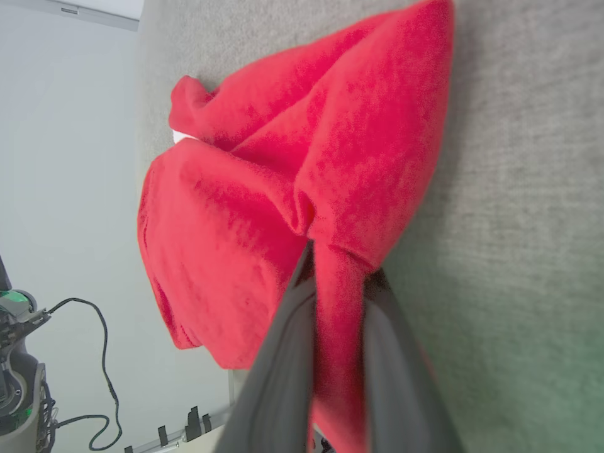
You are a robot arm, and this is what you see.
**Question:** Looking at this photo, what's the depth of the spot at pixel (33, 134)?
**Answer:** around 29.8 inches

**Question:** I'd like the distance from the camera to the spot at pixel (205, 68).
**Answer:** around 8.3 inches

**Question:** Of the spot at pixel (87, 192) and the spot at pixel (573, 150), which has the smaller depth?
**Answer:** the spot at pixel (573, 150)

